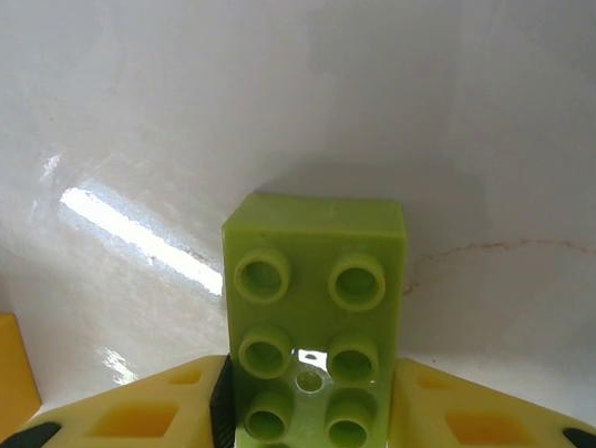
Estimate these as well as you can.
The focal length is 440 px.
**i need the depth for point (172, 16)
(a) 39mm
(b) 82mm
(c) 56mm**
(b)

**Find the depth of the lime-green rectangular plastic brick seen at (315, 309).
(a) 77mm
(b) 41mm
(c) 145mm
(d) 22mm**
(a)

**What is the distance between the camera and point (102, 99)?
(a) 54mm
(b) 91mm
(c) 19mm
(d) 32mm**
(b)

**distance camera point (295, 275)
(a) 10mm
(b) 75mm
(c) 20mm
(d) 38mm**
(b)

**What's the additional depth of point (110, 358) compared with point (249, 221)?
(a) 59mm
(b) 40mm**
(b)

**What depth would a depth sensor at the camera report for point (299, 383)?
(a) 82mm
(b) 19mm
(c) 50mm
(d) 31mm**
(a)

